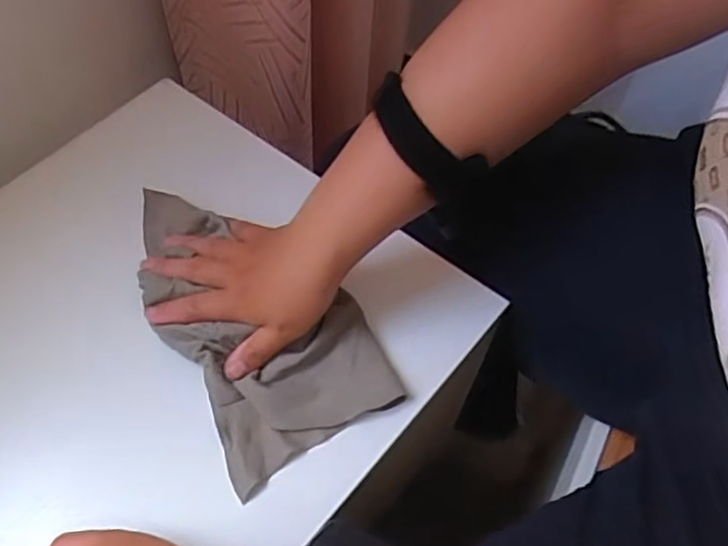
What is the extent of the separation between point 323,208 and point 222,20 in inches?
14.67

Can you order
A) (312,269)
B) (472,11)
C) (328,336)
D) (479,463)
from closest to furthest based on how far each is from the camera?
(472,11) → (312,269) → (328,336) → (479,463)

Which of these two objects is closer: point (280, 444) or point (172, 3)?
point (280, 444)

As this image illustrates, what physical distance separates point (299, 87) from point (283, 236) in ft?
1.06

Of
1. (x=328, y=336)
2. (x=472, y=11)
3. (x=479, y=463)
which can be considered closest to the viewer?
(x=472, y=11)

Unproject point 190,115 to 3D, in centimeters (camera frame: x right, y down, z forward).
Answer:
(-15.0, -13.7, 56.1)

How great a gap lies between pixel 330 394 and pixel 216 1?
43.4 centimetres

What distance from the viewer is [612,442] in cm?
50.2

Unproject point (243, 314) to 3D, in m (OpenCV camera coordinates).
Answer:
(-0.080, 0.028, 0.432)

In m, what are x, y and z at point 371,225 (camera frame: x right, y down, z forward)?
(0.004, -0.027, 0.379)

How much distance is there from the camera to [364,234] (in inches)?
15.00

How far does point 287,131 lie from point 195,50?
13.5cm

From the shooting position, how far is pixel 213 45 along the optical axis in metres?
0.70

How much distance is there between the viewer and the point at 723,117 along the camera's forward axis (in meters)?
0.26

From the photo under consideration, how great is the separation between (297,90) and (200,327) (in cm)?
35.8

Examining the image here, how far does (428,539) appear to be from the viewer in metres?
0.78

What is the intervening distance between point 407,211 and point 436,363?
0.398 ft

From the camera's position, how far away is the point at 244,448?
40.0 centimetres

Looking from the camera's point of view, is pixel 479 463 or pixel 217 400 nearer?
pixel 217 400

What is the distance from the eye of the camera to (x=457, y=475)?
79.1 centimetres

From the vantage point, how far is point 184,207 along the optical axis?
1.654 ft

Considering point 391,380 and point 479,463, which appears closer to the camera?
point 391,380

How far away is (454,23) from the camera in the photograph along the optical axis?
352 mm
